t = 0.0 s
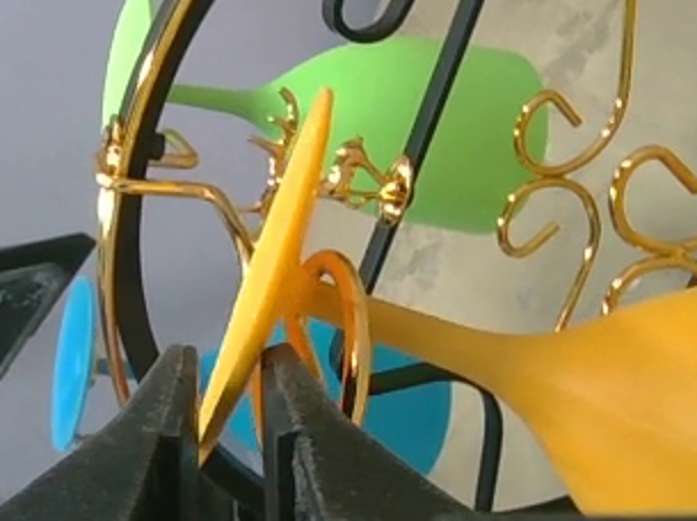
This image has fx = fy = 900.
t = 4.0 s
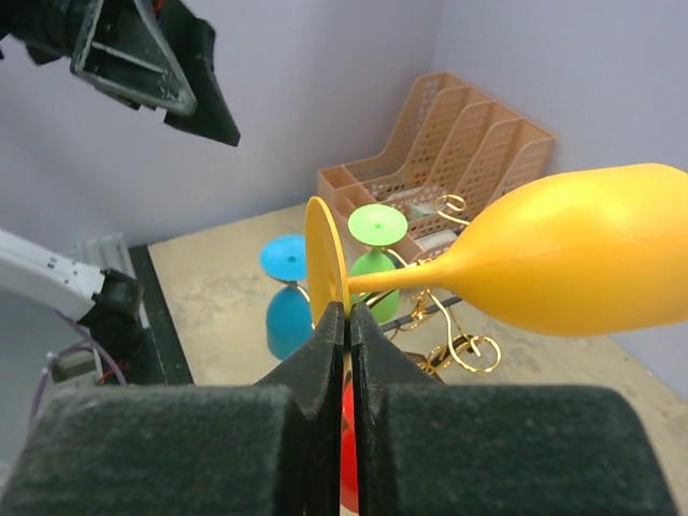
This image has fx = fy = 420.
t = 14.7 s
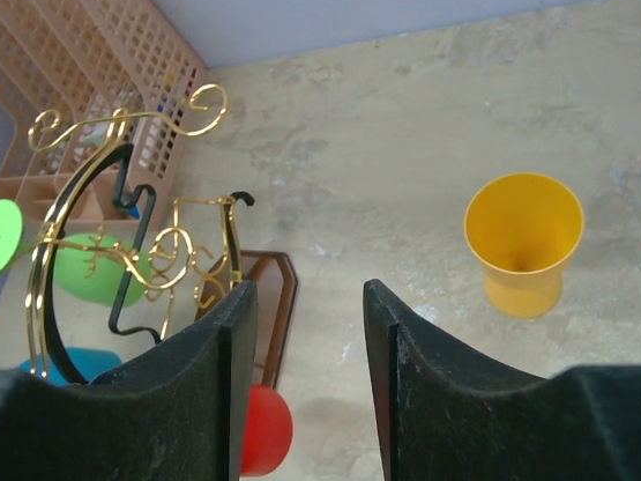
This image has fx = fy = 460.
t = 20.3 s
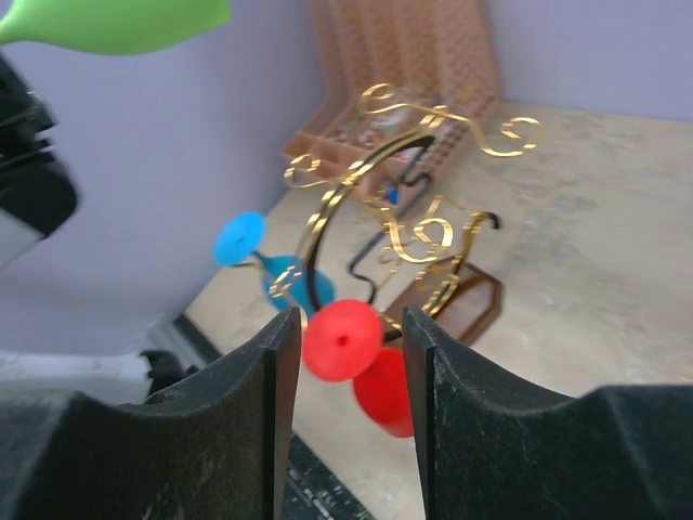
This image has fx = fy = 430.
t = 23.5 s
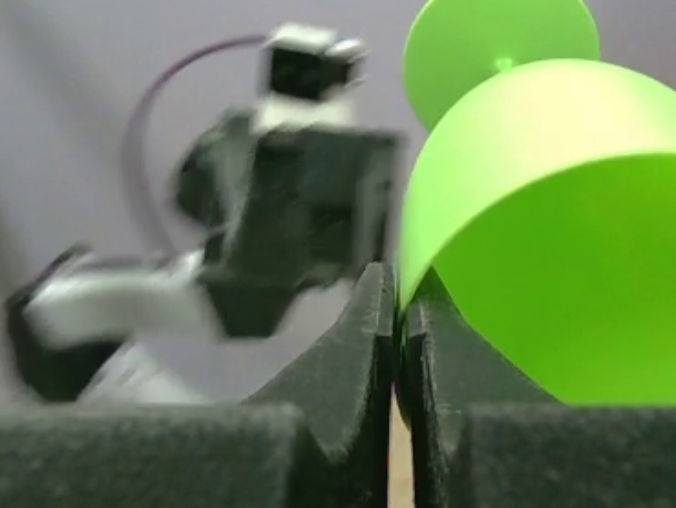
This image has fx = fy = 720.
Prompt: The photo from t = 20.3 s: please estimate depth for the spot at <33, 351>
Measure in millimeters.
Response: About 775 millimetres.

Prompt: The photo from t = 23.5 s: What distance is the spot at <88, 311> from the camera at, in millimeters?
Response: About 641 millimetres.

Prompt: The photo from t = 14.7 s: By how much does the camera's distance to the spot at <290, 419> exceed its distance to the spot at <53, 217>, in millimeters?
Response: About 58 millimetres.

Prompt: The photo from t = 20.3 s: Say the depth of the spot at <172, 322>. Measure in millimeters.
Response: About 916 millimetres.

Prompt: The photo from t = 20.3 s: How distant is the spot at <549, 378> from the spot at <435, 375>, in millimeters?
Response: About 492 millimetres.

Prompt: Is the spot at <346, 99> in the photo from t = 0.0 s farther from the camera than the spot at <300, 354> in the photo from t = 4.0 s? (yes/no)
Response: Yes.

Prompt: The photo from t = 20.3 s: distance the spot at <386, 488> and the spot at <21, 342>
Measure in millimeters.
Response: About 695 millimetres.

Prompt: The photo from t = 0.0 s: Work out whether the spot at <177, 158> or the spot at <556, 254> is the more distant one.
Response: The spot at <556, 254>.

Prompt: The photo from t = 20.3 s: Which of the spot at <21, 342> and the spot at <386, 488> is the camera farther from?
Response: The spot at <21, 342>.

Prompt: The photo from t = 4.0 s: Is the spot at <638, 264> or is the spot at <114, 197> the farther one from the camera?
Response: The spot at <114, 197>.

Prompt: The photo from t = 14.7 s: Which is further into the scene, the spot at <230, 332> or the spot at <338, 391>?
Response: The spot at <338, 391>.

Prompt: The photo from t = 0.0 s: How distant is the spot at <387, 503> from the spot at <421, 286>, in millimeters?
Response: About 567 millimetres.

